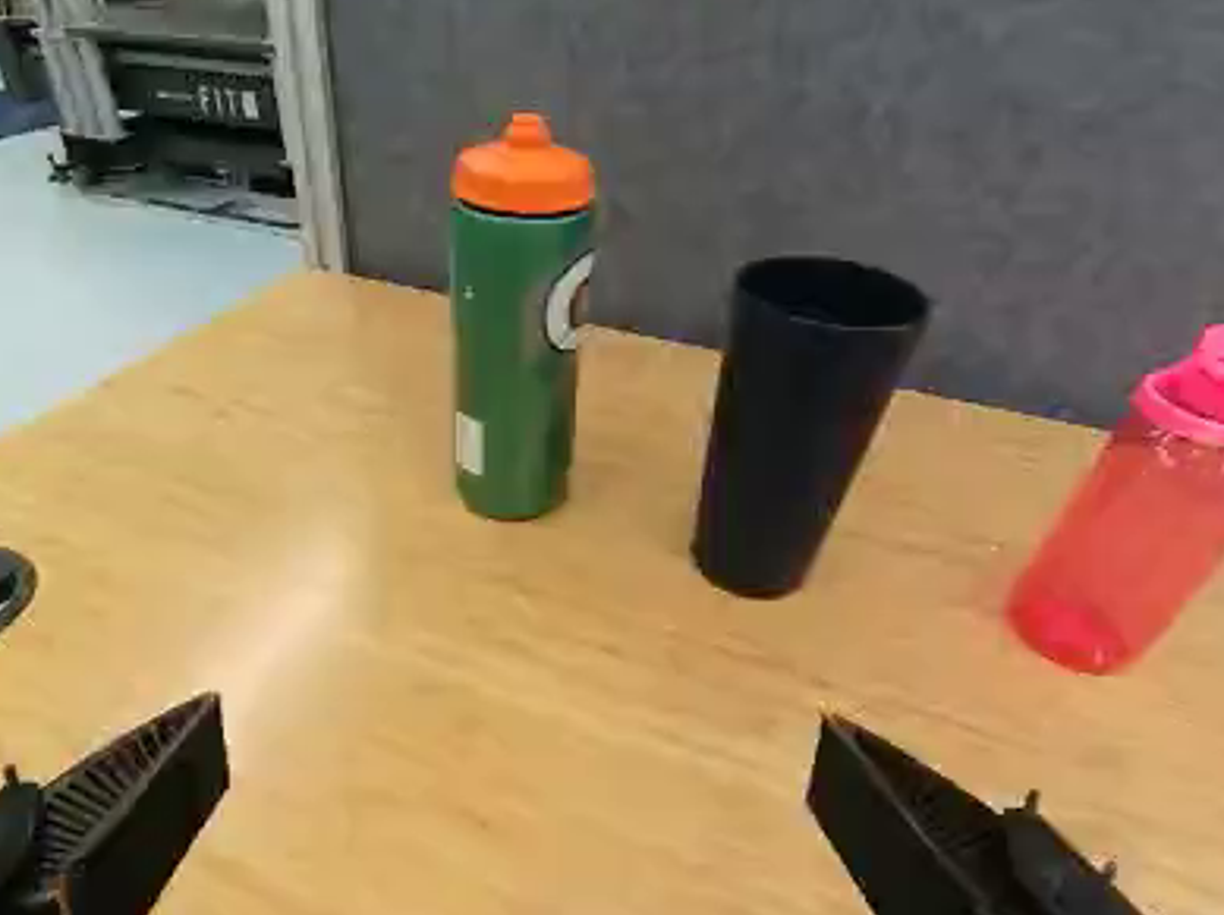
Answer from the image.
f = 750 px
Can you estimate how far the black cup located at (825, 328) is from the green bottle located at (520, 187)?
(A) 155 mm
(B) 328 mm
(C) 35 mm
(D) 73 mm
A
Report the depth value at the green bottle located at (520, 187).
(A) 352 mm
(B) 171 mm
A
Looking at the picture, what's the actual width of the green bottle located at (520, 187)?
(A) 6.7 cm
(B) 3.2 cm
A
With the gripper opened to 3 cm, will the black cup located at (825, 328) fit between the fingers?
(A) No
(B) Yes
A
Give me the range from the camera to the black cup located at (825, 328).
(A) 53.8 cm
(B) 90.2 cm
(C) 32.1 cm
C
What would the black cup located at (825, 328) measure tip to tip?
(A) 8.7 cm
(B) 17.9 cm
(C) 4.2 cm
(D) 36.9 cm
B
